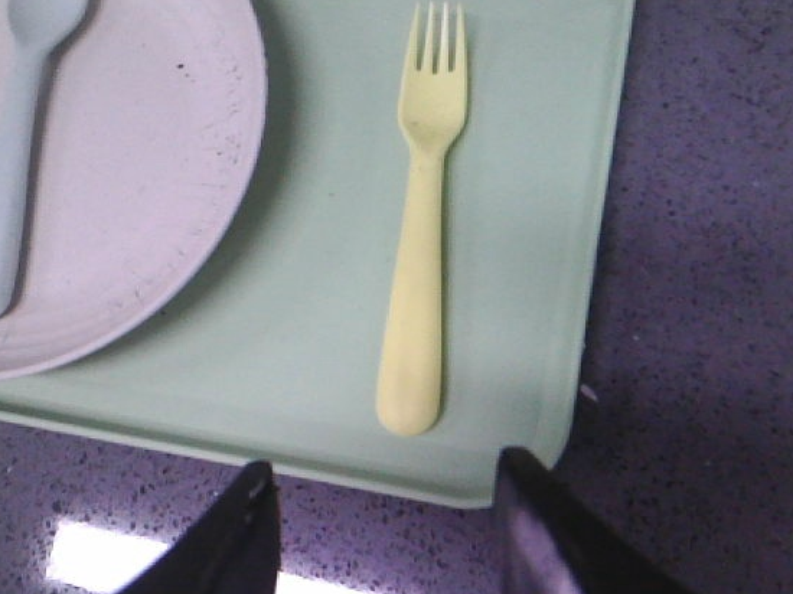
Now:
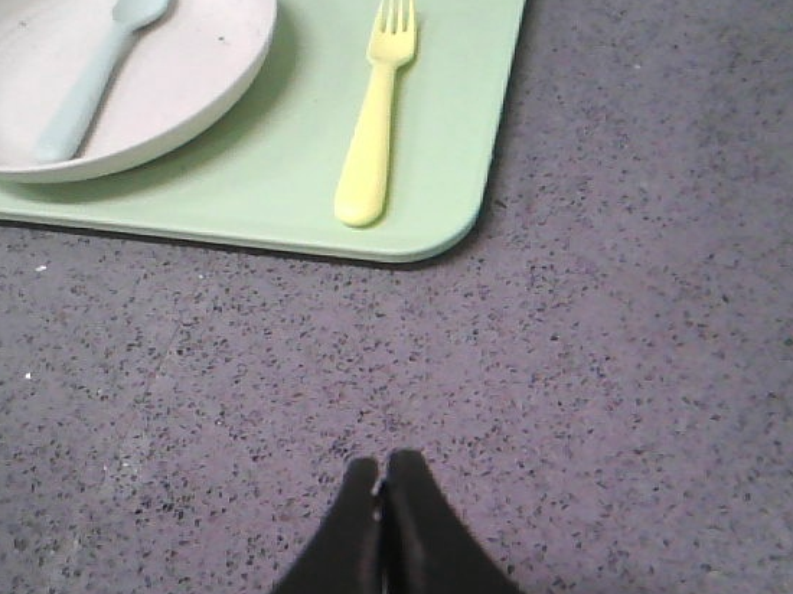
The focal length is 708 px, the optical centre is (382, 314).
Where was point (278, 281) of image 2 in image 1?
[312, 505]
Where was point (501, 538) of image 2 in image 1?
out of view
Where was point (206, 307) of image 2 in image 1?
hidden
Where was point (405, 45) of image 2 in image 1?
[454, 100]
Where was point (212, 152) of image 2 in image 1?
[200, 283]
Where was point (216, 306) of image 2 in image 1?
hidden
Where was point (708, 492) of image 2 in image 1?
out of view
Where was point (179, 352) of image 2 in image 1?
out of view
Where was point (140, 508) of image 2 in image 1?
out of view
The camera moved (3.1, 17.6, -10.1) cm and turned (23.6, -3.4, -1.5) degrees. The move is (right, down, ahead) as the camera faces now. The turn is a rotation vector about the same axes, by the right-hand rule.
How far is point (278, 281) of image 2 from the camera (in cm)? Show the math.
Match in image 1: (312, 505)
Lens distortion: small
With the camera's turn undone = (312, 505) rotated by (-23.6, 3.4, 1.5) degrees = (333, 877)
Shift in y = 877 - 281 = 596 px
Pixels from centre = 877 - 314 = 563 px
Depth = (focal length × move down - pixels from centre × move ahead) / shift = (708 × 17.6 - 563 × (-10.1)) / 596 = (12460.8 - (-5686.3)) / 596 = 18147.1 / 596 = 30.4 cm
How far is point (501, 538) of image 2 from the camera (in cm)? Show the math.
Match in image 1: out of view, so can't triangulate
Estimated depth ≈ 23.2 cm
